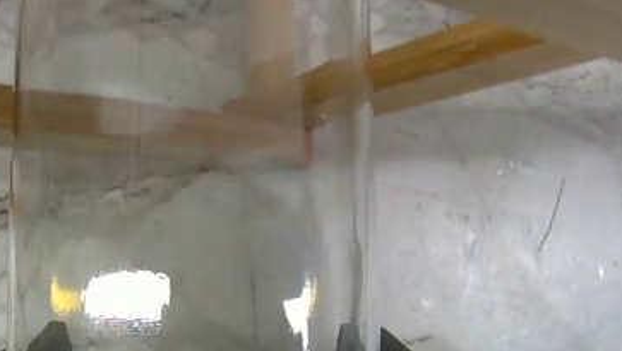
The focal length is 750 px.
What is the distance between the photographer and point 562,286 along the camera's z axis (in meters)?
0.205

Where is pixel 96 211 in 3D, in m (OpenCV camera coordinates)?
(-0.035, 0.006, 0.118)

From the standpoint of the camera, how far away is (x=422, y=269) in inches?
8.15

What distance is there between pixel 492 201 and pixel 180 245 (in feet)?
0.372

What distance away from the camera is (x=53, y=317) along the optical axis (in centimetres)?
11.6

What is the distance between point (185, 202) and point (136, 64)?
0.024 m

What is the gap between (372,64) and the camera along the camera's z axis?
0.515ft

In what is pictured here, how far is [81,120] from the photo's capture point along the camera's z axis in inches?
4.67

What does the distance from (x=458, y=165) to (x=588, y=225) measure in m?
0.038

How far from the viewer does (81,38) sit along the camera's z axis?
4.63 inches

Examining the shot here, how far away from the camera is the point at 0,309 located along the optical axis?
0.208 meters

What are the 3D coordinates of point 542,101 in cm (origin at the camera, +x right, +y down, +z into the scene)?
(6.3, -2.0, 21.3)

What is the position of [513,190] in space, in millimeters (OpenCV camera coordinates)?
(55, 5, 210)

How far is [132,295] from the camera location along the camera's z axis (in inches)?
4.62

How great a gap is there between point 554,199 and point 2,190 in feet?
0.516

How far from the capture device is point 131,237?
0.390 ft

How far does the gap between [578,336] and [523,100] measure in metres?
0.066
